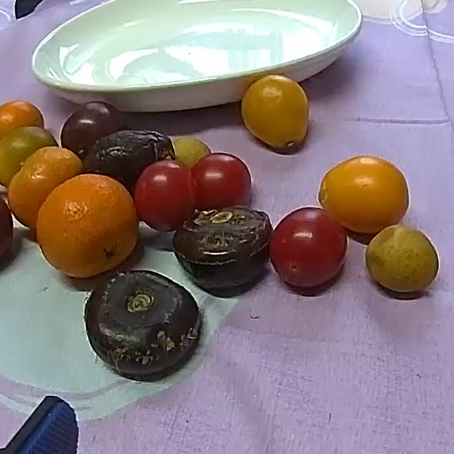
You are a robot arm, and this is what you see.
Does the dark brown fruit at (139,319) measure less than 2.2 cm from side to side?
Nope
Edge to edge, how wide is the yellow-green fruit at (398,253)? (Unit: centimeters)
2.9 cm
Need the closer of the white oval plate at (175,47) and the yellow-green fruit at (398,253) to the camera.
The yellow-green fruit
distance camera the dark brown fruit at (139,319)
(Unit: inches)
6.7 in
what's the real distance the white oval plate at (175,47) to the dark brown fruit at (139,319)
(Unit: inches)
11.3 in
